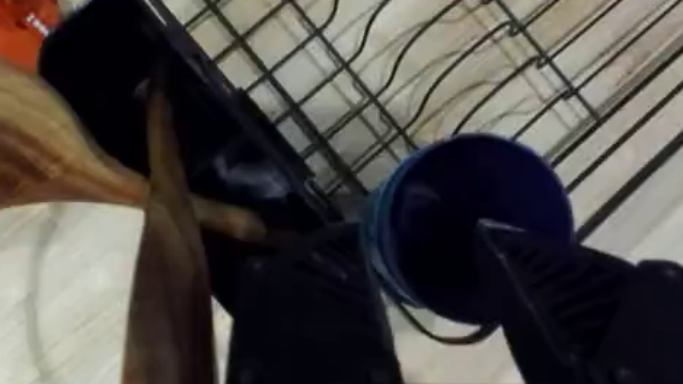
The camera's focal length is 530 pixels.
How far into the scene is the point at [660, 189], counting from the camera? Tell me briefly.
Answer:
From the lens, the point at [660, 189] is about 38.9 centimetres away.
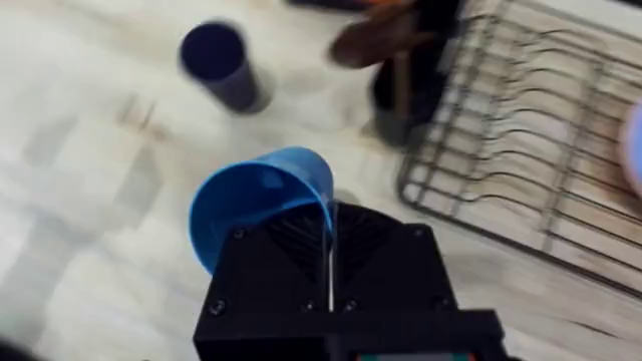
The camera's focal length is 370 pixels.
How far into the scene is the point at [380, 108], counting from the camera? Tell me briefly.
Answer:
From the lens, the point at [380, 108] is about 35.1 centimetres away.
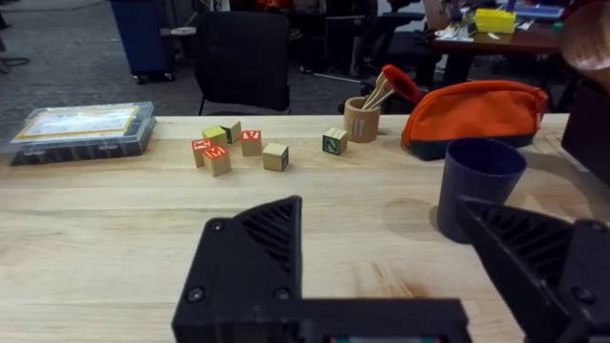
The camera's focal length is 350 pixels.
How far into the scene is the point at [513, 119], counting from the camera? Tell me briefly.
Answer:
From the lens, the point at [513, 119] is about 54.8 centimetres away.
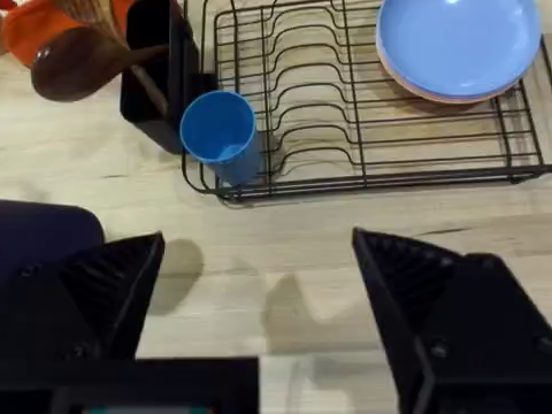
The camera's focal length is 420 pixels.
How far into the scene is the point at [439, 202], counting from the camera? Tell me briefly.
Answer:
From the lens, the point at [439, 202] is about 49.2 centimetres away.
